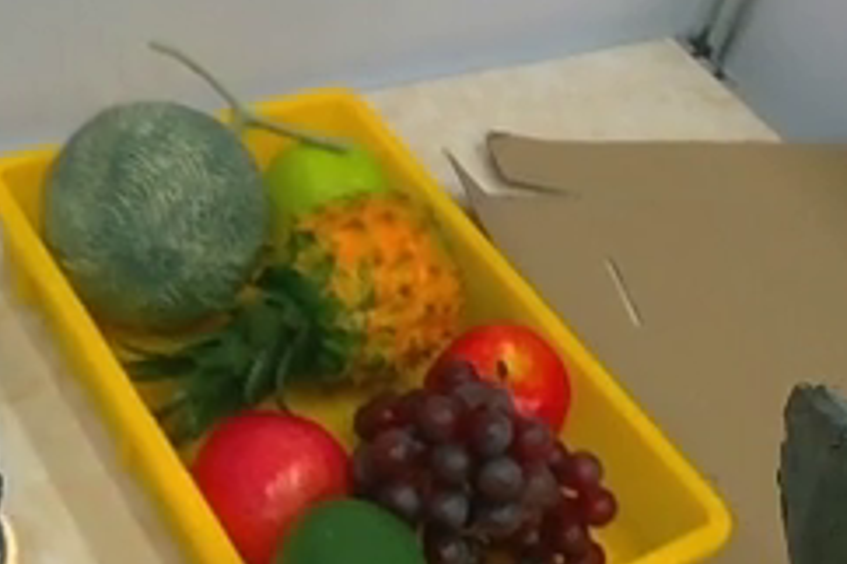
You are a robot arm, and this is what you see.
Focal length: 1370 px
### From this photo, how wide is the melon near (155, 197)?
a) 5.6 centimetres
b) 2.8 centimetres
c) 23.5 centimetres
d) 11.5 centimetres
d) 11.5 centimetres

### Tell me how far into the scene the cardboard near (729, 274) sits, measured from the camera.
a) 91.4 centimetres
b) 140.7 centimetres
a) 91.4 centimetres

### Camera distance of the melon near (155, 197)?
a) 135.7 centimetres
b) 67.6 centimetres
b) 67.6 centimetres

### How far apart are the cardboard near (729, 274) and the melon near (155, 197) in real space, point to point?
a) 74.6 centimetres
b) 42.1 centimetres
b) 42.1 centimetres

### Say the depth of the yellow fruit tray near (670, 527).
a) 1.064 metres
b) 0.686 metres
b) 0.686 metres

